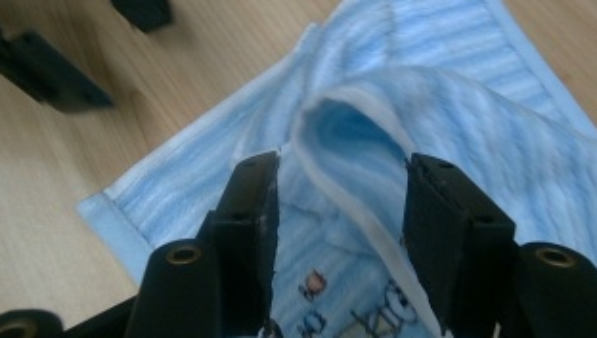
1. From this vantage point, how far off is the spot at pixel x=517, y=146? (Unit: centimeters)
20.8cm
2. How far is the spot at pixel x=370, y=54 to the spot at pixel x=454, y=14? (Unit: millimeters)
68mm
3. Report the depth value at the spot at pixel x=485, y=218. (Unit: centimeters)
7.4cm
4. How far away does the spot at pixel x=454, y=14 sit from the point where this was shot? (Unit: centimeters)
25.8cm
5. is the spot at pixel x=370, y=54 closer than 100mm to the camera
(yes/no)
no
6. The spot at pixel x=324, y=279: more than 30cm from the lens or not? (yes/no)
no
